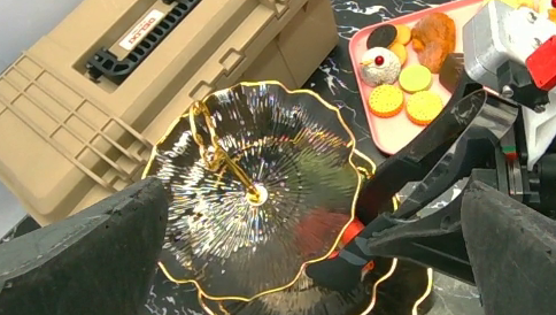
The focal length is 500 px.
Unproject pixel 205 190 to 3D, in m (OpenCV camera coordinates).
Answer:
(-0.053, 0.024, 0.376)

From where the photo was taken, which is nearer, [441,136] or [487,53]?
[487,53]

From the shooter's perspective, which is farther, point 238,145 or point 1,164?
point 1,164

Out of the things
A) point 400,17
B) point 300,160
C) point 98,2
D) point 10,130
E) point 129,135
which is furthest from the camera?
point 400,17

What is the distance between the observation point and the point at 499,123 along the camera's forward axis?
9.77 inches

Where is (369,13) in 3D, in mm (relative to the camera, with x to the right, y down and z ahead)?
(142, -223, 748)

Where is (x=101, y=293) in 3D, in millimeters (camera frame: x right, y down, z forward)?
(-37, 29, 111)

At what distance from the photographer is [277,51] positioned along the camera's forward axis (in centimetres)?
61.8

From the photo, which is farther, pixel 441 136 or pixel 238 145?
pixel 238 145

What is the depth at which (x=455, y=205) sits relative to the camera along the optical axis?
266mm

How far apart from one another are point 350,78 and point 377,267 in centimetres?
35.2

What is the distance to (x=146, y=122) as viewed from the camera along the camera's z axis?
1.689 ft

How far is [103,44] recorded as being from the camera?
0.575m

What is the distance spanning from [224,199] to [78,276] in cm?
27.4

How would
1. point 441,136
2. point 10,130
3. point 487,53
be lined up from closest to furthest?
point 487,53, point 441,136, point 10,130

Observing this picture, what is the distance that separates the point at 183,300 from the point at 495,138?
1.564 ft

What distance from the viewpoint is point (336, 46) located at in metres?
0.736

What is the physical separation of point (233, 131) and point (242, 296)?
0.406 feet

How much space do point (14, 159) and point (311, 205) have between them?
33.1 cm

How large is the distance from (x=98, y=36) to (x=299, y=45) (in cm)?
24.5

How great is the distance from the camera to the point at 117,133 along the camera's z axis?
498 millimetres

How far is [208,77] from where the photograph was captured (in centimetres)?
53.1

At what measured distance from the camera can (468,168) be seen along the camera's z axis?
0.271m
